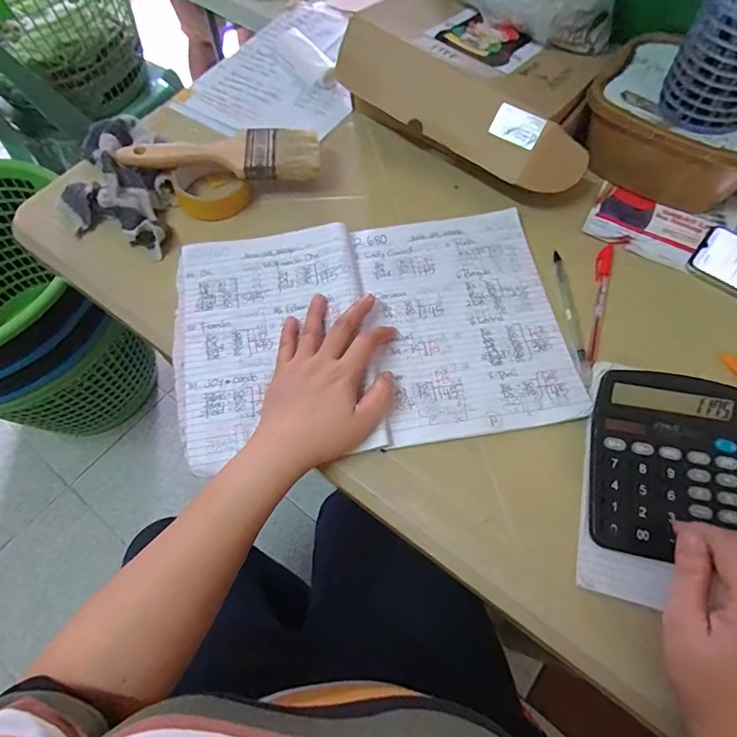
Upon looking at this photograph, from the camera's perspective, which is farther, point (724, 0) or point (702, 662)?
point (724, 0)

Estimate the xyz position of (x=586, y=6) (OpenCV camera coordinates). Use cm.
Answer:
(22.6, -37.6, 48.4)

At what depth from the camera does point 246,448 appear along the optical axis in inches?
14.91

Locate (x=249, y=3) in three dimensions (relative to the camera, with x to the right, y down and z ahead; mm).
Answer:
(-263, -810, 1034)

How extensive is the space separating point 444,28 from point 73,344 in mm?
767

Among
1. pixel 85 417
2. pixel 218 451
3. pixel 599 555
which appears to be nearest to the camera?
pixel 599 555

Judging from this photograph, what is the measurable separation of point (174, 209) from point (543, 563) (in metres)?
0.525

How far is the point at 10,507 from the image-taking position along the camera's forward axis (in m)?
1.042

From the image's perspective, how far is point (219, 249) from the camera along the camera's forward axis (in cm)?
49.7

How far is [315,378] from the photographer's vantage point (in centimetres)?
40.1

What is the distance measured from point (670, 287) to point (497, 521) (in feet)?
1.009

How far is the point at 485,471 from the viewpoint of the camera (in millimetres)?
404

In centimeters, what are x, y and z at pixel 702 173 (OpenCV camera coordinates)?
(33.3, -19.4, 46.3)

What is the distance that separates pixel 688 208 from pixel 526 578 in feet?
1.437

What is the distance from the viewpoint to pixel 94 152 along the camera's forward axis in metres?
0.551

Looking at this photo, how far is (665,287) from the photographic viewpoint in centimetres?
48.1

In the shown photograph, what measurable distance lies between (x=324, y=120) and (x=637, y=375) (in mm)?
484

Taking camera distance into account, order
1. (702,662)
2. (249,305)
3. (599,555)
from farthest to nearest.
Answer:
(249,305) > (599,555) > (702,662)

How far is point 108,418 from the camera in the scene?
1.105 metres

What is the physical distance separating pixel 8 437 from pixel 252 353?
0.985 meters

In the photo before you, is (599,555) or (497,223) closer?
(599,555)

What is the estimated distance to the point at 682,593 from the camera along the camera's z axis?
309mm

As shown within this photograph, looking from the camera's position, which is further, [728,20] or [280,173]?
[280,173]
